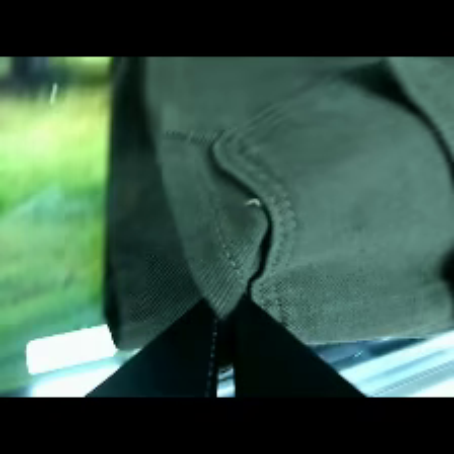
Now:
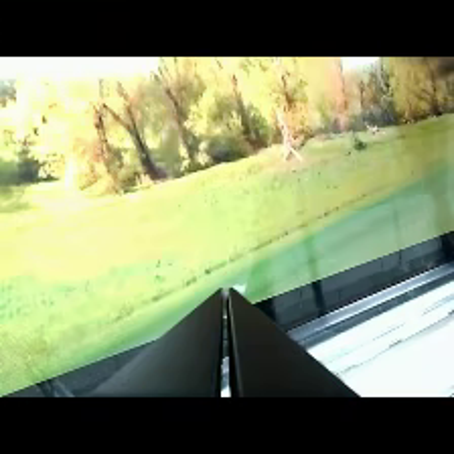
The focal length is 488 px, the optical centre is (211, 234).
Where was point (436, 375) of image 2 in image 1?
out of view
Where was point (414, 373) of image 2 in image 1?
out of view
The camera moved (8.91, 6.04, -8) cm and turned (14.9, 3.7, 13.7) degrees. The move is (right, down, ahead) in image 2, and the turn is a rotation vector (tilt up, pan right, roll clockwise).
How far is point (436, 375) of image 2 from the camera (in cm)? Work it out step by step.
Match in image 1: out of view, so can't triangulate
Estimated depth: about 56.7 cm
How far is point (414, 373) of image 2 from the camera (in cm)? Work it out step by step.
Match in image 1: out of view, so can't triangulate
Estimated depth: about 54.8 cm
